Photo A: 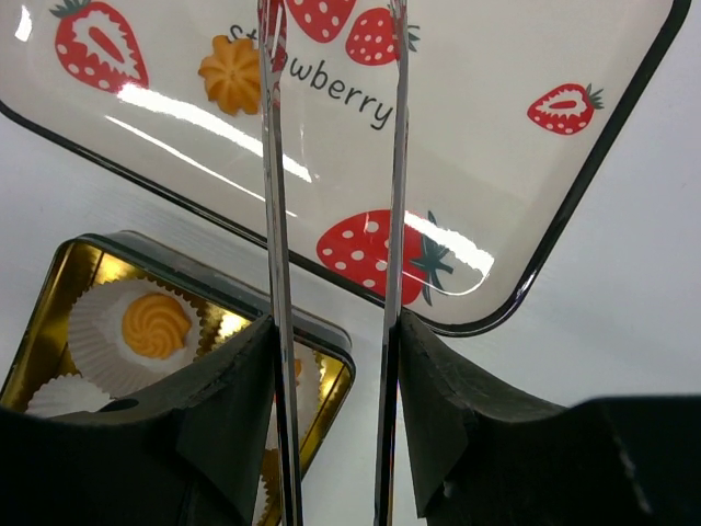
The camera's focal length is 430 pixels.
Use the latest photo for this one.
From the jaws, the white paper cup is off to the left as seen in the photo.
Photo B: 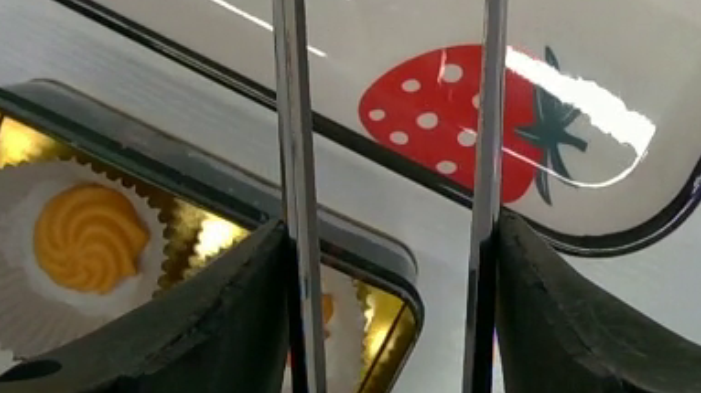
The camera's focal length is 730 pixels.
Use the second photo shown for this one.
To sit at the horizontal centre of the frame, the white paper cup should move right.
